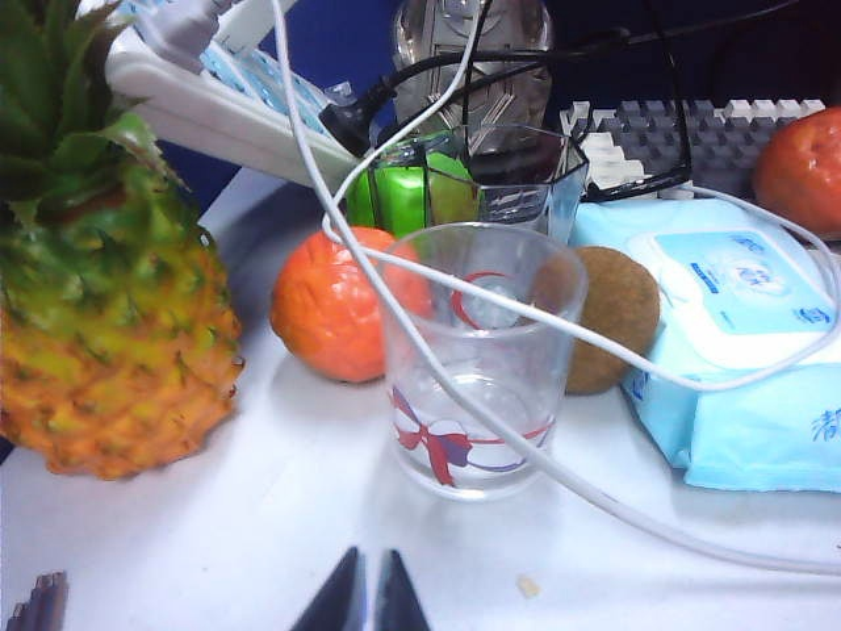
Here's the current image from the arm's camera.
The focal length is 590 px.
Query: To start with the leftmost of the two items in the image, which should the arm pick up, the pineapple seen at (x=105, y=288) or the kiwi seen at (x=611, y=316)?
Result: The pineapple.
Query: From the camera's spot, on which side of the kiwi seen at (x=611, y=316) should I tell someone to look for the pineapple seen at (x=105, y=288), right or left?
Result: Left.
